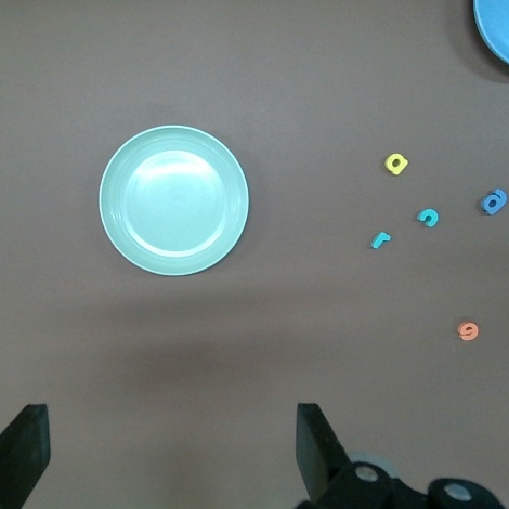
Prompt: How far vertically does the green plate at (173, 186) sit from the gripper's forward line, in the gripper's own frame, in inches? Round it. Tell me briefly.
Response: 5 in up.

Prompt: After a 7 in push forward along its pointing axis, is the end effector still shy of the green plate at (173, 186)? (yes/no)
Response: Yes.

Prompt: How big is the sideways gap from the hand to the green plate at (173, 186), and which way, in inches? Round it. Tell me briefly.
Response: Probably 1 in to the left.

